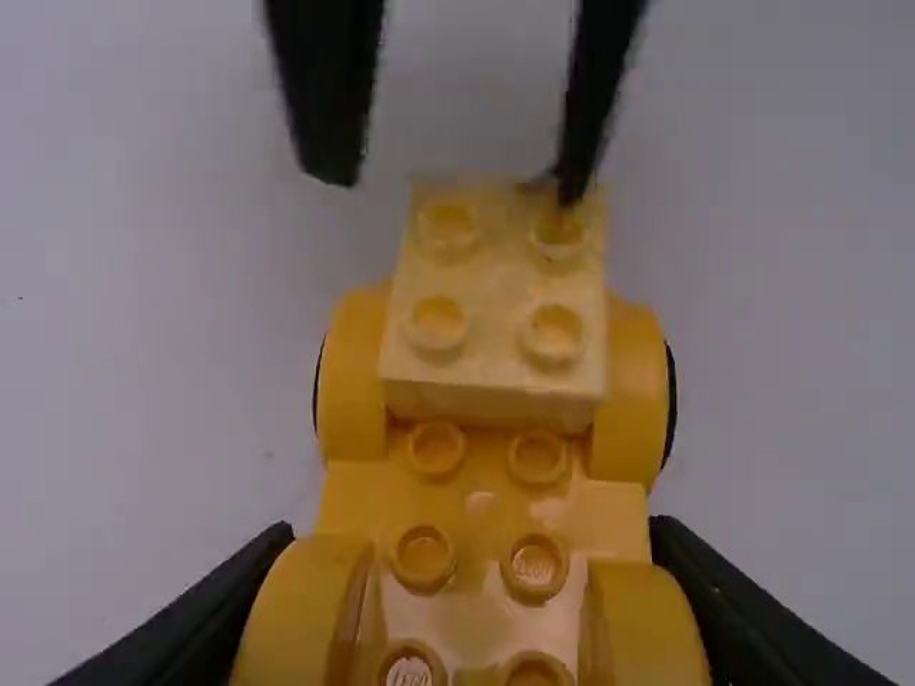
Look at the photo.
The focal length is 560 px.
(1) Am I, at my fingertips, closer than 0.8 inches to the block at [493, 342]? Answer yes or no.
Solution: no
